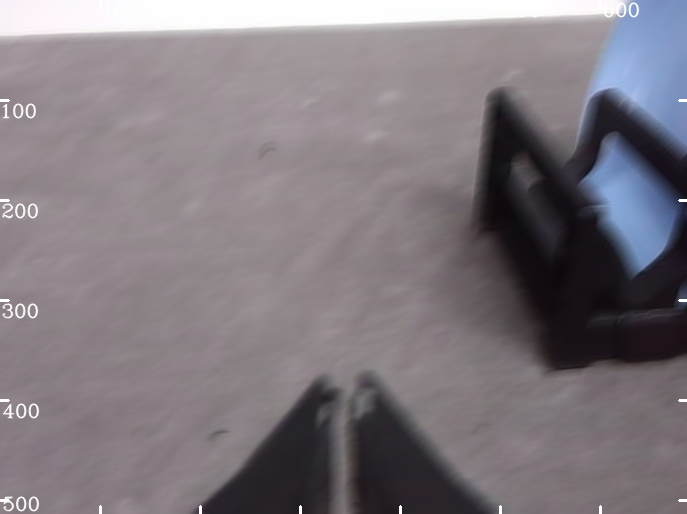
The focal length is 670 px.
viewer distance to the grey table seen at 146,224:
15.3 inches
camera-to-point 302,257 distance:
14.1 inches
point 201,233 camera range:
14.9 inches
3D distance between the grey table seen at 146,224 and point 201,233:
1.4 inches
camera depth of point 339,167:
17.3 inches
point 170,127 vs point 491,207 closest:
point 491,207
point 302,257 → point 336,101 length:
8.4 inches
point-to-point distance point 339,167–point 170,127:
5.7 inches
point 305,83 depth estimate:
22.2 inches
